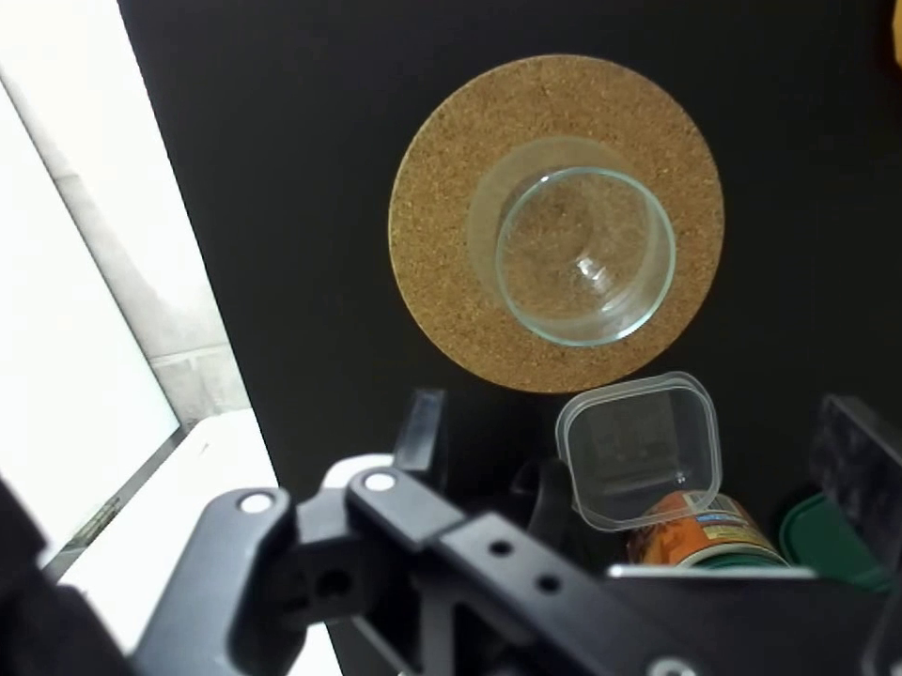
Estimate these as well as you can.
(1) width check, the round cork trivet located at (562,95) vs 10 centimeters: is it wider
Format: JSON
Solution: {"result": true}
(2) What distance separates the round cork trivet located at (562,95) from the camera? I need it in cm. Format: JSON
Solution: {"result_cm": 35.3}
